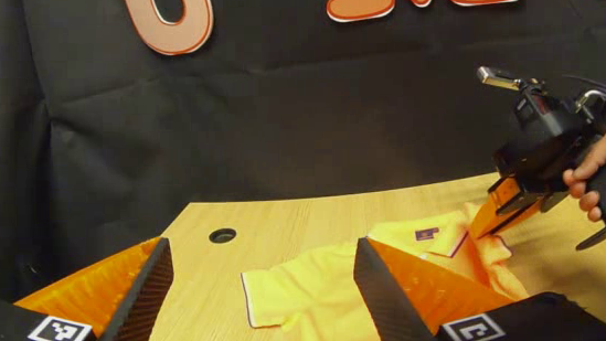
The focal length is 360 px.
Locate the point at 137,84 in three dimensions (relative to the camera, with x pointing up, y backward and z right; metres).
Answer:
(0.208, -0.704, -0.370)

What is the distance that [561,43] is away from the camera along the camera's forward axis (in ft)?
1.493

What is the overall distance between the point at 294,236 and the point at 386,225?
0.169m

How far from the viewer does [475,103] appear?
0.609 meters

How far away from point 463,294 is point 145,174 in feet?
2.704

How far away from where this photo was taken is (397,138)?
67.5cm

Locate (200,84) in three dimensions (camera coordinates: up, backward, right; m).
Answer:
(0.198, -0.683, -0.211)

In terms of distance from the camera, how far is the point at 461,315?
9.9cm

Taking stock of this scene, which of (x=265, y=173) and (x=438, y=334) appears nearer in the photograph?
(x=438, y=334)

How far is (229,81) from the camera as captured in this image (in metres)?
0.668

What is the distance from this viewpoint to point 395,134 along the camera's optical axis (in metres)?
0.671

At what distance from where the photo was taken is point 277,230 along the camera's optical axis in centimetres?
67.7

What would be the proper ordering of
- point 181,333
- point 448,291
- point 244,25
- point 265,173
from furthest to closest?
point 265,173, point 244,25, point 181,333, point 448,291

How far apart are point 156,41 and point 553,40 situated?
30.66 inches

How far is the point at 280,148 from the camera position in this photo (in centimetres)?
73.4

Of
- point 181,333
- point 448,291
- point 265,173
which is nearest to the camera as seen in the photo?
point 448,291

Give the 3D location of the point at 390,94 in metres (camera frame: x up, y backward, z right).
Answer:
(0.154, -0.628, 0.164)

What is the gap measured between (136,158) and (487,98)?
0.785 m

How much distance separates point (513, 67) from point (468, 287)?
0.583 m

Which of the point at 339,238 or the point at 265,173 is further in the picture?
the point at 265,173

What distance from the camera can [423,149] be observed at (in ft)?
2.228

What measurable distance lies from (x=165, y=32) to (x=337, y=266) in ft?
1.957

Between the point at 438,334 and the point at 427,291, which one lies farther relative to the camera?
the point at 427,291
